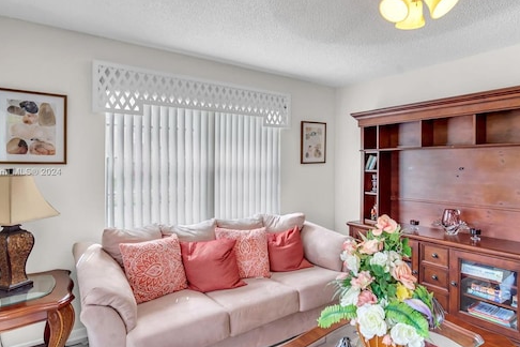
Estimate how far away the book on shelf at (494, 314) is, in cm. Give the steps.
Edge pixels: (468, 306), (516, 321)
Actual span ≈ 39.3 cm
Span in pixels = √((516 - 468)² + (321 - 306)²) = 50 px
Focal length ≈ 330 px
Depth = focal length × actual span / span in pixels = 330 × 39.3 / 50 = 259.4 cm
